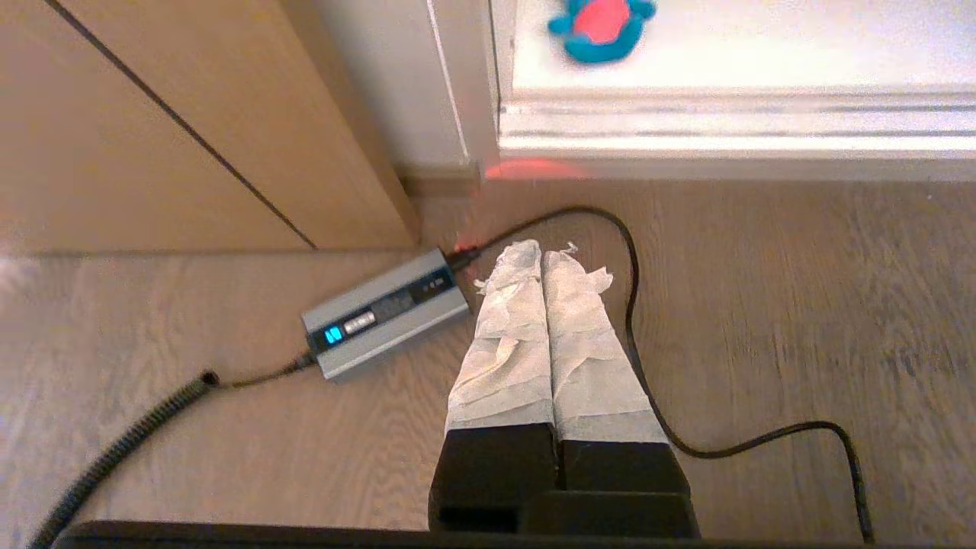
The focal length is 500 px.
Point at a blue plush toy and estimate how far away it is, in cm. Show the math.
Pixel: (601, 24)
Opposite edges: (550, 31), (642, 31)
Span in pixels = 642 - 550 = 92 px
Actual span ≈ 13.1 cm
Distance from the camera = focal length · actual span / span in pixels = 500 · 13.1 / 92 = 71.2 cm
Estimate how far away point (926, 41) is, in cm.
69.3
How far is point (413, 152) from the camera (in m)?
0.69
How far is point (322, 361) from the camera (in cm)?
64.6
